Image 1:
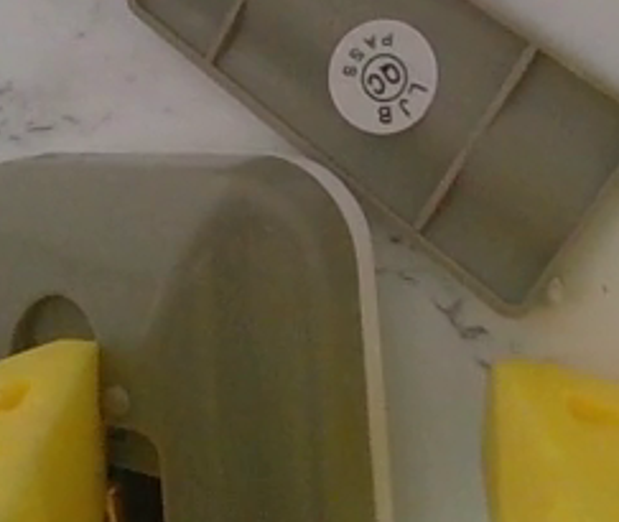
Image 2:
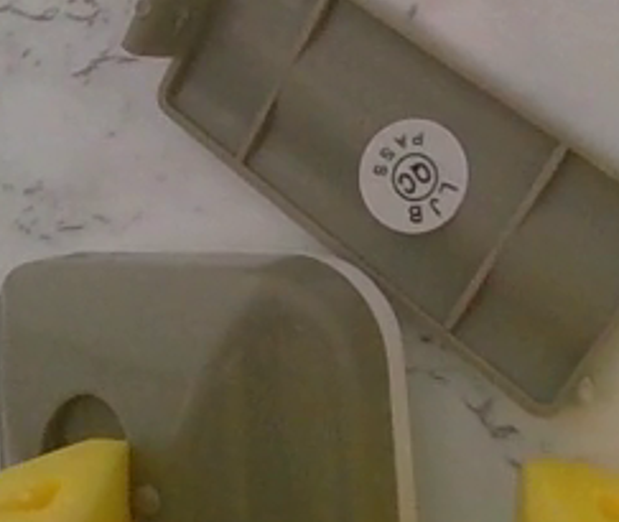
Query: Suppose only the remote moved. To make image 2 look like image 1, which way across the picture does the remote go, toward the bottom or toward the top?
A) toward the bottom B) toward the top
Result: B
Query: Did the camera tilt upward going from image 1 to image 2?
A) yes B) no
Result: A
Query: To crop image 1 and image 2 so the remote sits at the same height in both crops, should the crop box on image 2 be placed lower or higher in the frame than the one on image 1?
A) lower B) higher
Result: A
